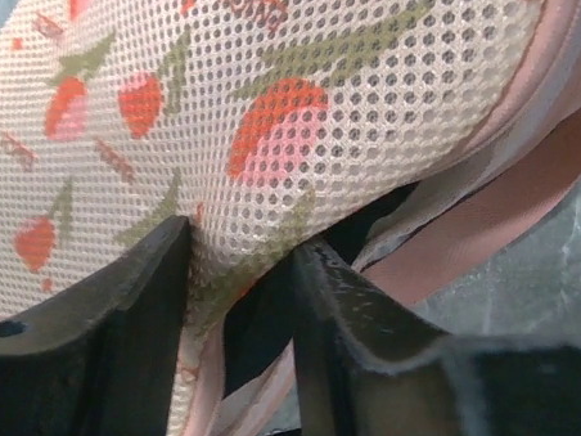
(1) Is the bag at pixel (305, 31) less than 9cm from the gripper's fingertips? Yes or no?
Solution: yes
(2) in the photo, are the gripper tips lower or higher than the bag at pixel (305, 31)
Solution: lower
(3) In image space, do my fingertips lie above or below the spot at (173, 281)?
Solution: above
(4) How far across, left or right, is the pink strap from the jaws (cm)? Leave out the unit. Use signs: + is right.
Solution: +8.5
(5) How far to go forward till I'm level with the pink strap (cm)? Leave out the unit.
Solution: 2.3
